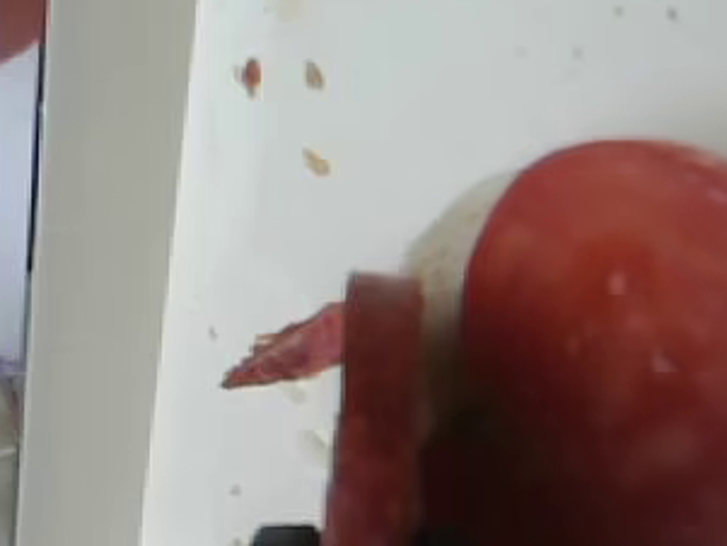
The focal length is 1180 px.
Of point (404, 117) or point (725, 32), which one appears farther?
point (404, 117)

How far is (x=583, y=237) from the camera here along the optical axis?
0.12 m

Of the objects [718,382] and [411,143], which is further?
[411,143]

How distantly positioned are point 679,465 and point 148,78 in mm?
123

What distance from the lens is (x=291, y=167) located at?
0.19 metres

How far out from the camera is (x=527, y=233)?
0.13 metres

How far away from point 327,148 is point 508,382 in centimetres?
6.4

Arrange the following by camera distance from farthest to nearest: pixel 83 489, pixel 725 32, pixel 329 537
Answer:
pixel 83 489 > pixel 725 32 > pixel 329 537

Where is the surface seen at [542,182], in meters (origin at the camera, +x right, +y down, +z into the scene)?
(0.019, -0.010, 0.128)

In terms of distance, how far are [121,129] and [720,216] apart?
123 millimetres

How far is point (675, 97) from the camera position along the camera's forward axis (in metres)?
0.14

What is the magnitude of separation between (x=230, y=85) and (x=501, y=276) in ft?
0.27

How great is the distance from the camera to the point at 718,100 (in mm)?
138

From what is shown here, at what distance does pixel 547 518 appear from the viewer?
13.5 cm

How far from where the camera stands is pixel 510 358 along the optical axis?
0.445 feet

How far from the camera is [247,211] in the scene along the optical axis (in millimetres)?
203

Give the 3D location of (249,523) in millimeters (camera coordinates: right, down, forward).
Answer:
(-21, 46, 218)

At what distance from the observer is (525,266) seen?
0.432 ft

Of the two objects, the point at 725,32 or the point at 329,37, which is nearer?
the point at 725,32

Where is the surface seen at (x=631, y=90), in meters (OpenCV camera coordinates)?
(0.033, -0.022, 0.146)

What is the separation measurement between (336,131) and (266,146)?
0.02 metres

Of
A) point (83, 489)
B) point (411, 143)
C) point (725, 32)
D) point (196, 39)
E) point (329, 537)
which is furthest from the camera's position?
point (83, 489)
